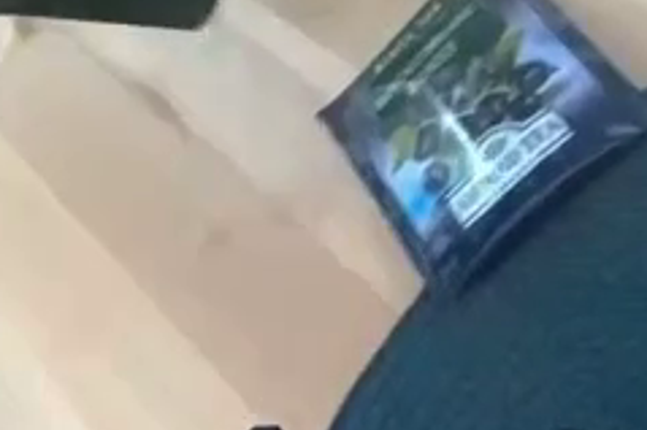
check: width of the dark packet < 0.05m? (Y/N) N.
